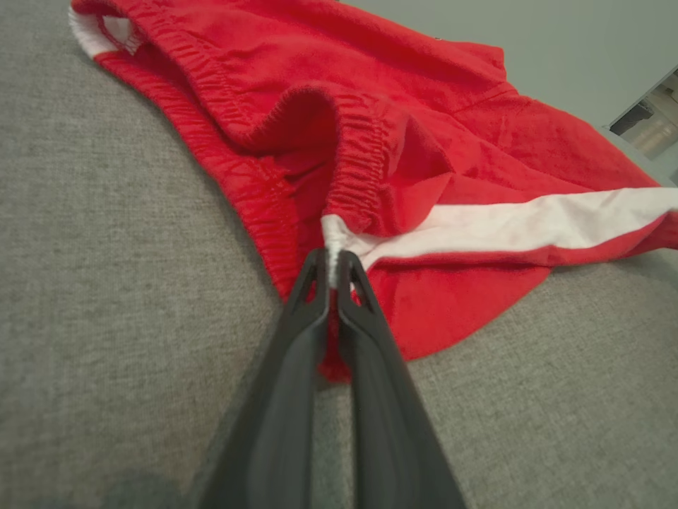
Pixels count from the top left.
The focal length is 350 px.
[INFO] depth offset the spot at (437, 380) relative to the spot at (123, 382): 3.7 cm
[INFO] the spot at (101, 233) camera depth: 9.4 cm
[INFO] lens-to-spot at (537, 58) distance: 70.9 cm
[INFO] farther from viewpoint the spot at (445, 219) vs the spot at (142, 185): The spot at (445, 219)
[INFO] the spot at (388, 371) depth: 6.8 cm
[INFO] measured distance the spot at (123, 382) to the spot at (445, 219): 13.2 cm
